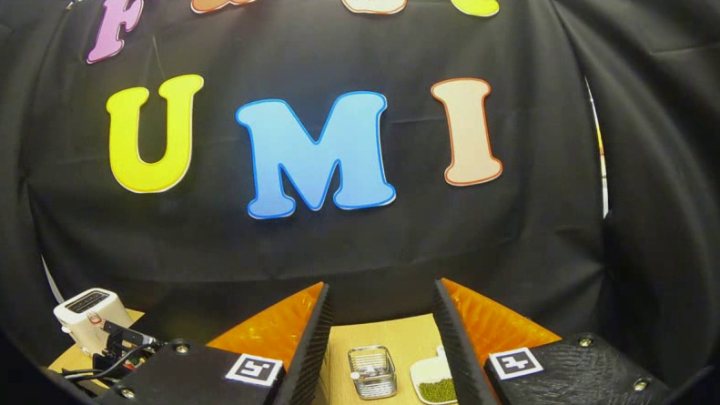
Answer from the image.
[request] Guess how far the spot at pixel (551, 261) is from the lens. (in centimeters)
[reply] I'd estimate 72.2 cm.
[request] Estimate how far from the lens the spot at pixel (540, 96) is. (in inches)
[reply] Depth: 27.1 in.
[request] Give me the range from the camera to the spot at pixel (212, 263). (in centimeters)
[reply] It's about 65.4 cm away.
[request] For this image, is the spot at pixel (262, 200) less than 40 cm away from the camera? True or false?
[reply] False
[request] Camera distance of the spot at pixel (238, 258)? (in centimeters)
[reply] Its depth is about 66.1 cm.
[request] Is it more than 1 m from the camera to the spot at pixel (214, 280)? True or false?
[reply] False
